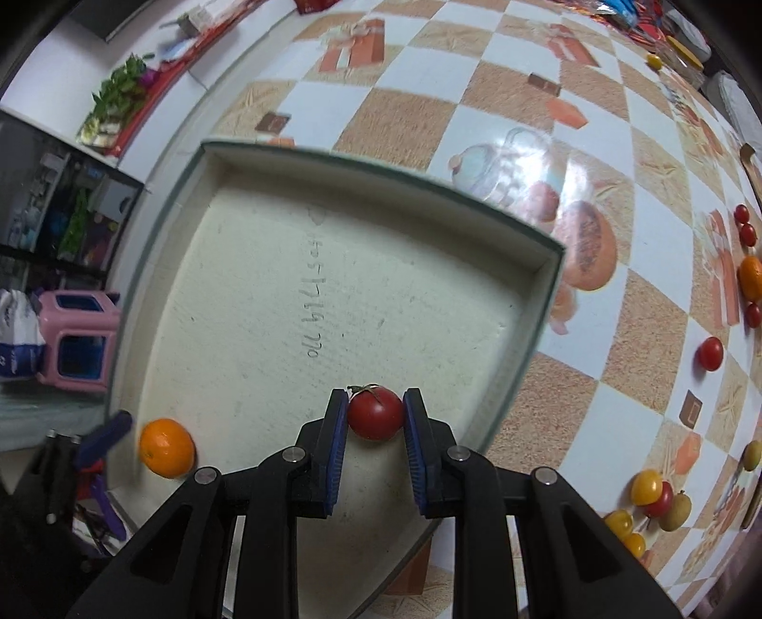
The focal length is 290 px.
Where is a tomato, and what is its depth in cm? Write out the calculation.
Position in the image: (374, 415)
Endpoints: (375, 384), (375, 440)
Span in the image = 440 - 384 = 56 px
Physical span ≈ 2.2 cm
Distance from the camera = focal length · physical span / span in the image = 290 · 2.2 / 56 = 11.4 cm
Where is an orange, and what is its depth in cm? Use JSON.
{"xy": [167, 450], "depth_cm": 12.8}
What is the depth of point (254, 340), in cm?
14.9
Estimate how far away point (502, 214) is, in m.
0.101
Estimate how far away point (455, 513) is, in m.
0.061
